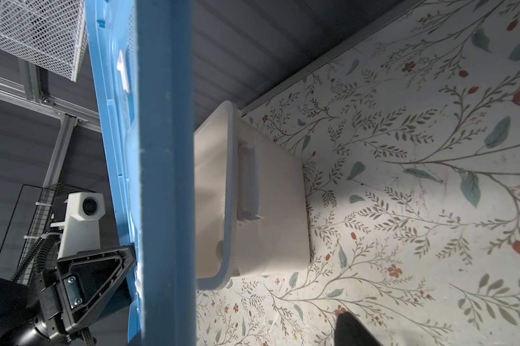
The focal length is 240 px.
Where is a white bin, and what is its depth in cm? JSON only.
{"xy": [248, 176], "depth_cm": 31.9}
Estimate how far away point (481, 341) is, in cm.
21.7
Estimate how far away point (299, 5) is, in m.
0.398
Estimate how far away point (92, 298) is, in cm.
23.2
